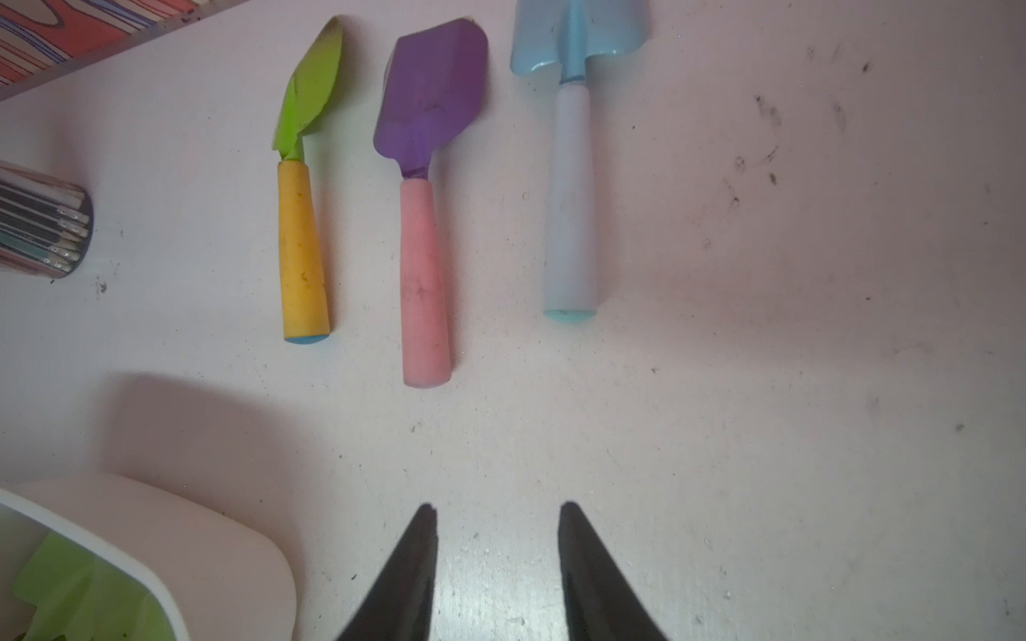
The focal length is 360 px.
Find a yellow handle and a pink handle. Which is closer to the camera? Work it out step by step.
Yellow handle: at (304, 299), depth ≈ 20.9 cm
Pink handle: at (422, 288), depth ≈ 18.3 cm
Compare the depths: 18.3 < 20.9
Closer: pink handle
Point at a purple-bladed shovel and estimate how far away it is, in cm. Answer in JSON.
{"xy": [440, 59], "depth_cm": 20.0}
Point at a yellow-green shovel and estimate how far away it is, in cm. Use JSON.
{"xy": [311, 83], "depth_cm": 22.0}
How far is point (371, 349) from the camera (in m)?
0.220
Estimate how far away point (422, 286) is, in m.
0.183
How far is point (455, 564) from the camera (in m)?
0.192
